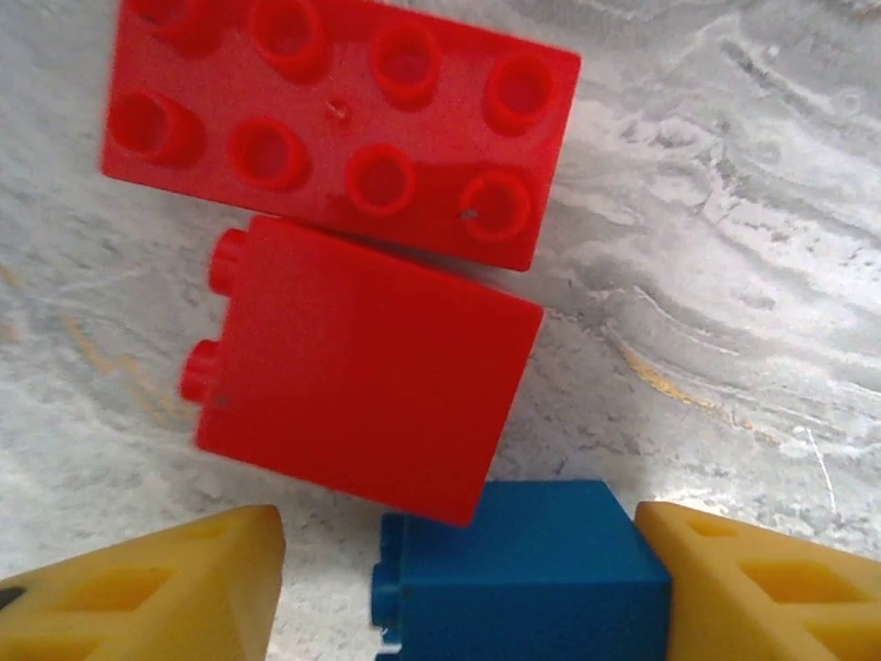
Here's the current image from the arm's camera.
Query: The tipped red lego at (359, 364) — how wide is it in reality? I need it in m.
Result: I'd put it at 0.038 m.
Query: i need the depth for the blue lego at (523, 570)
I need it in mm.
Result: I'd estimate 73 mm.
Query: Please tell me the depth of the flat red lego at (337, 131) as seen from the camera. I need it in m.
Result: I'd say 0.074 m.
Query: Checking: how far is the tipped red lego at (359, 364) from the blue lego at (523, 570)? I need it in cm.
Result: It comes to 3.6 cm.
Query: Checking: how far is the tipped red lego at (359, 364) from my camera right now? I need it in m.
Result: It's roughly 0.069 m from the lens.
